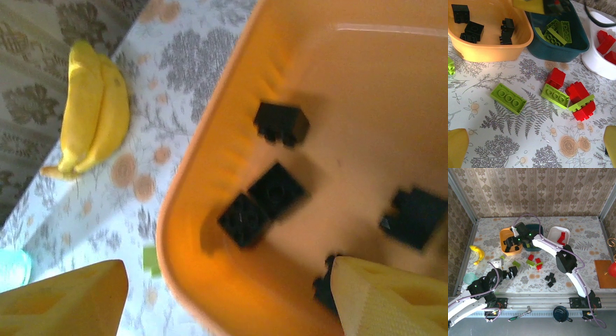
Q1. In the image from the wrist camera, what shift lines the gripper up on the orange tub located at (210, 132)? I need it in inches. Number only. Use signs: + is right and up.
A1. -0.4, +0.6

